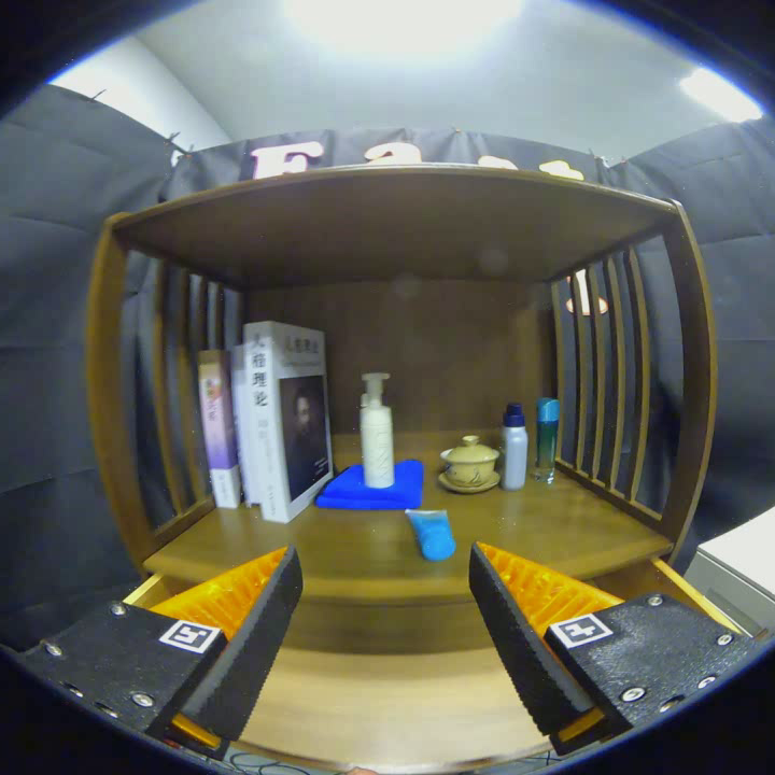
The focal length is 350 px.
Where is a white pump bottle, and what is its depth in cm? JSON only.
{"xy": [377, 433], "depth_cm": 46.7}
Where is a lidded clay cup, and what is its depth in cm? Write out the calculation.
Location: (469, 464)
Edge pixels: (442, 465), (495, 465)
Size in pixels = 495 - 442 = 53 px
Actual size ≈ 7.2 cm
Distance from the camera = focal length · actual size / size in pixels = 350 · 7.2 / 53 = 47.5 cm
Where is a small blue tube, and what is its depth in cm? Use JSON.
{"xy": [432, 534], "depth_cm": 30.5}
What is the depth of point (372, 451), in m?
0.471
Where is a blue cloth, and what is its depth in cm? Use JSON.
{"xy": [374, 498], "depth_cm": 43.0}
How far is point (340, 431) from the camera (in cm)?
57.7
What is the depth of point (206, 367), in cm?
40.2
